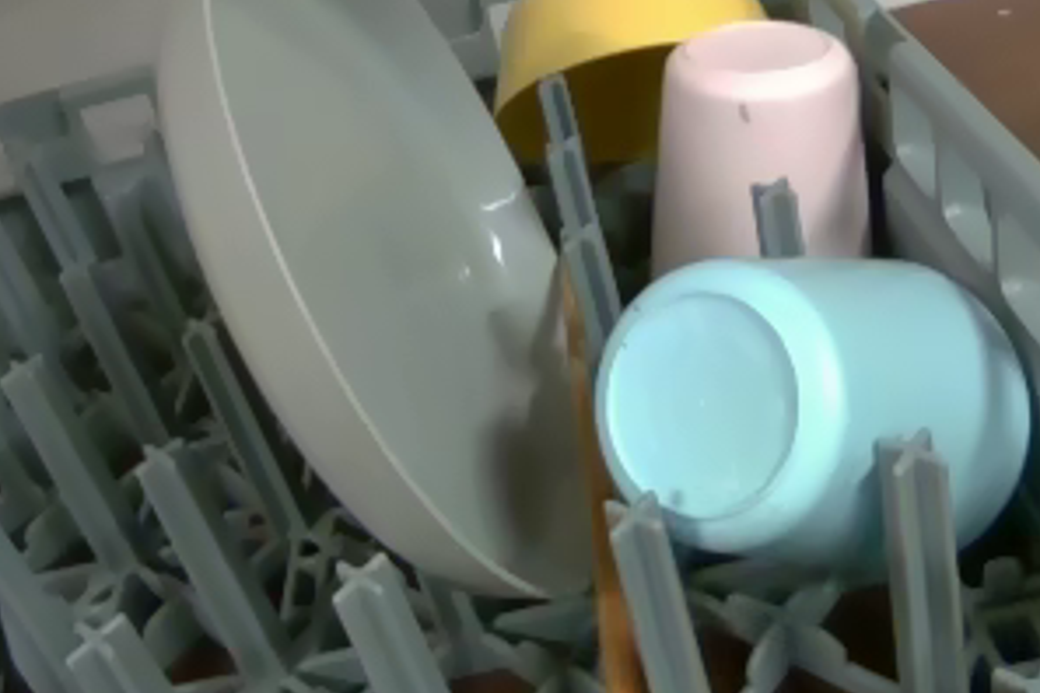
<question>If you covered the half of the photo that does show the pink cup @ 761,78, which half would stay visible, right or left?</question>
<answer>left</answer>
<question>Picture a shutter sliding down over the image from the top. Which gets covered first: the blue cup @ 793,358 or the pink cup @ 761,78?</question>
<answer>the pink cup</answer>
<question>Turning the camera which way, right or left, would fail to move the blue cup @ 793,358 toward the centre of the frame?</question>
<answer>left</answer>
